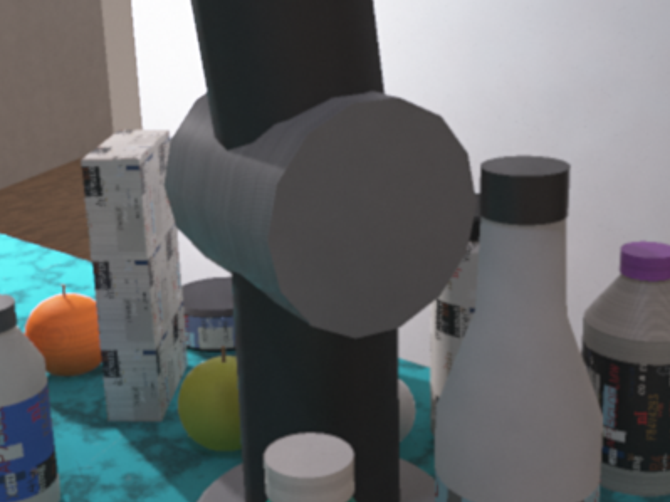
[request] Of the point at column 358, row 301 and the box @ column 135, row 274, which one is farther from the camera?
[reply] box @ column 135, row 274
[request] Between the point at column 471, row 450 and the point at column 31, row 392, which is at greater depth?
[reply] point at column 31, row 392
[request] Which lies at the greater depth: the point at column 361, row 445 or the point at column 170, row 395?
[reply] point at column 170, row 395
[request] Depth to the point at column 385, row 370, please. Use meters.
[reply] 0.465
[request] Tell me the distance from the viewpoint to the point at column 382, row 203. Use meters.
[reply] 0.416
[request] What is the distance between the box @ column 135, row 274 and the point at column 471, row 450, measured point to point, in meters?
[reply] 0.338
